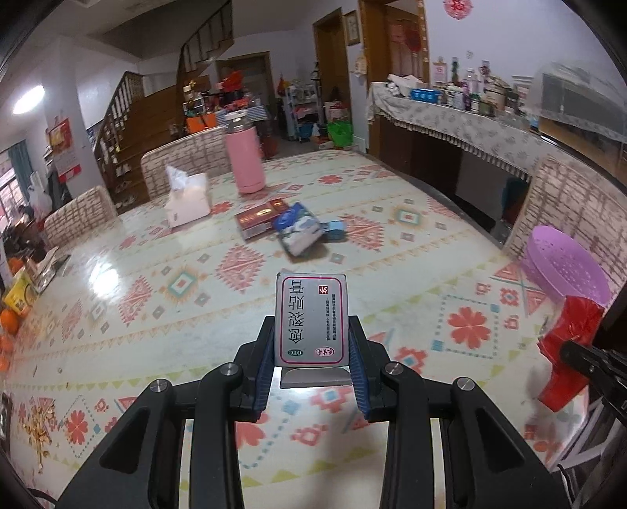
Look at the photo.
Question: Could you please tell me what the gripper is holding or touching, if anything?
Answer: A small box with Chinese writing

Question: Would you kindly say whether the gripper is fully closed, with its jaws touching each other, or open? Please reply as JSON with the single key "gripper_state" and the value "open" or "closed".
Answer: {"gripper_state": "open"}

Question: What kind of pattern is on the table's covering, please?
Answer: Flowers and geometric shapes

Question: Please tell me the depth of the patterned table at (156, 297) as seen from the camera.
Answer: 298 millimetres

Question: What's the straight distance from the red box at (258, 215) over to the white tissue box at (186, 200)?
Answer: 172 millimetres

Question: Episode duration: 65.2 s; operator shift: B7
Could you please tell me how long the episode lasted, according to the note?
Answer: 65.2 s

